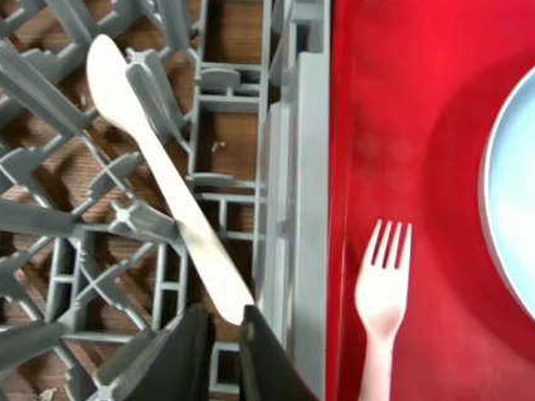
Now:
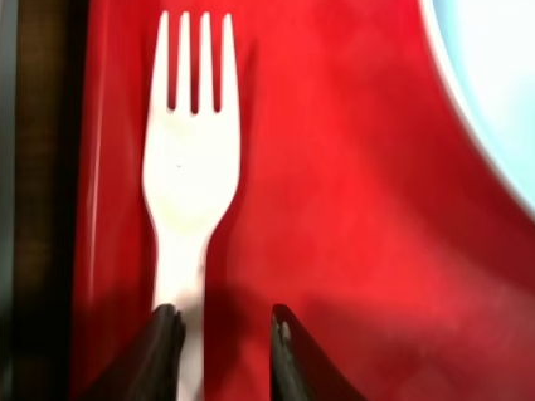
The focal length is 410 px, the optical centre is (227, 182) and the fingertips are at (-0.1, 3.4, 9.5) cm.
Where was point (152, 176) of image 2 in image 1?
[359, 297]
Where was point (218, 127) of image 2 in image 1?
[396, 277]
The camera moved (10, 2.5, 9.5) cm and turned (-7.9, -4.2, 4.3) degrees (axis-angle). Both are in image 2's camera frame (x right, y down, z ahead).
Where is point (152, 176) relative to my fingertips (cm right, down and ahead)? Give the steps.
Match in image 1: (359, 297)
Lens distortion: small
With the camera's turn undone = (359, 297) rotated by (7.9, 4.2, -4.3) degrees = (395, 229)
Disparity in x = 395 - 152 = 243 px
Pixels from centre = 395 - 227 = 168 px
Depth = (focal length × move right - pixels from centre × move ahead) / disparity = (410 × 10 - 168 × 9.5) / 243 = (4100 - 1596) / 243 = 2504 / 243 = 10.3 cm
Right of the camera = (x - centre x) × depth / focal length = (152 - 227) × 10.3 / 410 = -1.9 cm
Down from the camera = (y - centre y) × depth / focal length = (176 - 182) × 10.3 / 410 = -0.2 cm
From the fingertips = (right, down, depth) - fingertips = (-1.9, -0.2, 10.3) - (-0.1, 3.4, 9.5) = (-1.8, -3.6, 0.8) cm
Between the fingers? no
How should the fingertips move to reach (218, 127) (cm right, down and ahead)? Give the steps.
Match in image 1: (396, 277)
Lens distortion: small
With the camera's turn undone = (396, 277) rotated by (7.9, 4.2, -4.3) degrees = (433, 207)
Disparity in x = 433 - 218 = 215 px
Pixels from centre = 433 - 227 = 206 px
Depth = (focal length × move right - pixels from centre × move ahead) / disparity = (410 × 10 - 206 × 9.5) / 215 = (4100 - 1957) / 215 = 2143 / 215 = 10.0 cm
Right of the camera = (x - centre x) × depth / focal length = (218 - 227) × 10.0 / 410 = -0.2 cm
Down from the camera = (y - centre y) × depth / focal length = (127 - 182) × 10.0 / 410 = -1.3 cm
From the fingertips = (right, down, depth) - fingertips = (-0.2, -1.3, 10.0) - (-0.1, 3.4, 9.5) = (-0.1, -4.7, 0.5) cm
Between the fingers? no
